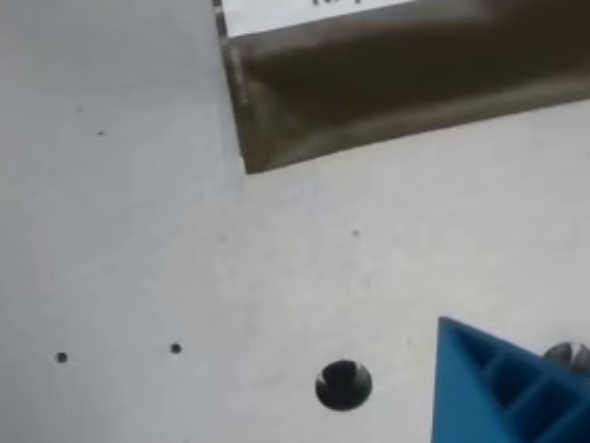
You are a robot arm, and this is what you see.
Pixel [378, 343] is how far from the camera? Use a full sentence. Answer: Pixel [378, 343] is at a depth of 39.5 cm.
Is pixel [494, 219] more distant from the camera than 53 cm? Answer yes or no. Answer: No.
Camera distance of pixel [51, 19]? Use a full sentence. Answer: The camera sees pixel [51, 19] at a depth of 35.3 cm.
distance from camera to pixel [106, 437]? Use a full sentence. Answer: Along the camera's viewing axis, pixel [106, 437] is 40.0 cm out.
